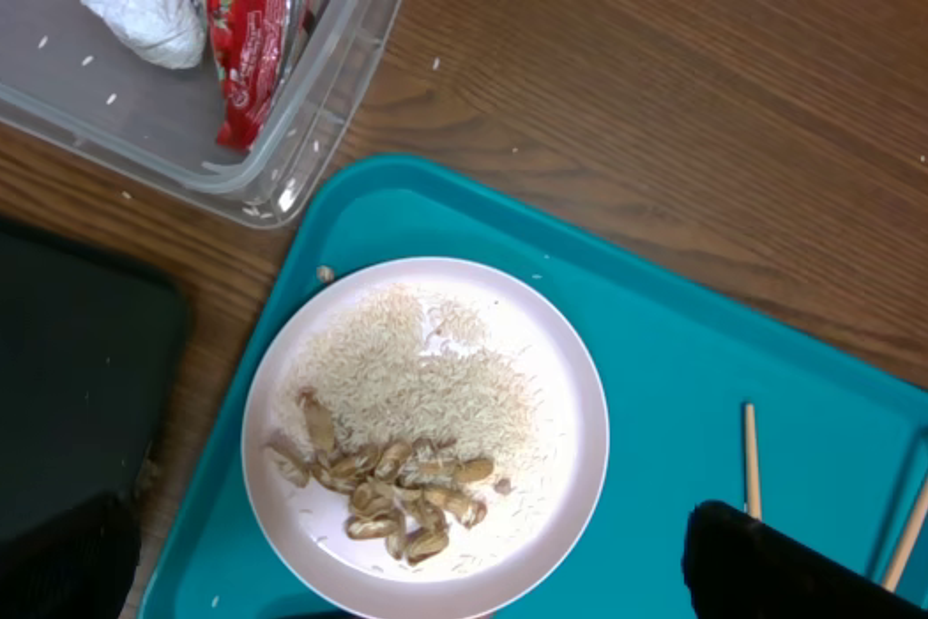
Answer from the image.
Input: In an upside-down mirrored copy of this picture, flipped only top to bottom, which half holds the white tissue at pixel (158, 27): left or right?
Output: Left.
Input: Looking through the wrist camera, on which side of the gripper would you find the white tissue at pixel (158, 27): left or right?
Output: Left.
